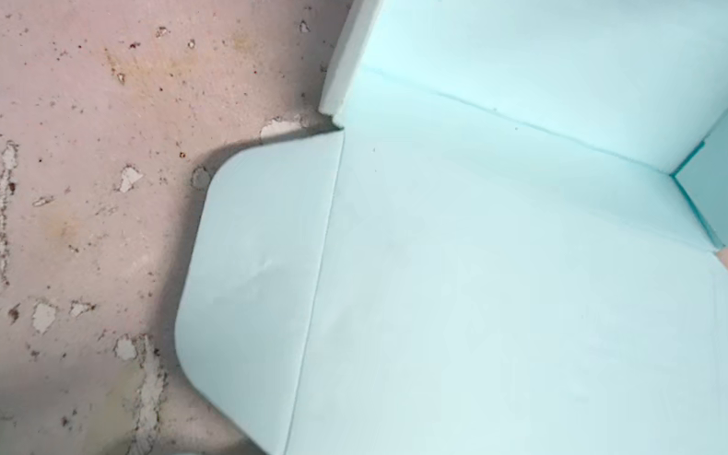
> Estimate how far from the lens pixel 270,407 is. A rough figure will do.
Estimated at 0.18 m.
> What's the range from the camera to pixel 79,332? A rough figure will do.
Somewhere near 0.17 m.
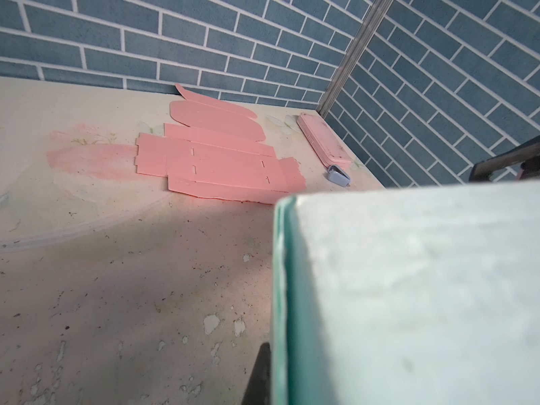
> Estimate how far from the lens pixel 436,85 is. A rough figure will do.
Estimated at 0.63 m.
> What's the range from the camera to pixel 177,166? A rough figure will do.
Somewhere near 0.40 m.
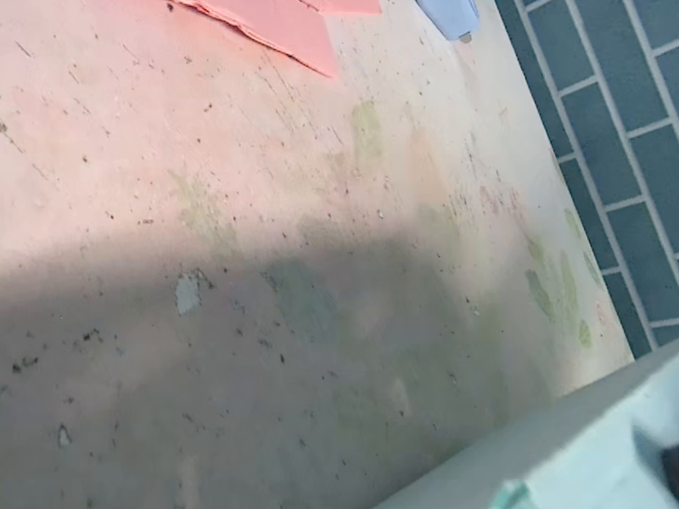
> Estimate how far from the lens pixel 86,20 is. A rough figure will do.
Estimated at 0.17 m.
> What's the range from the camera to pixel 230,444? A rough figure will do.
Somewhere near 0.18 m.
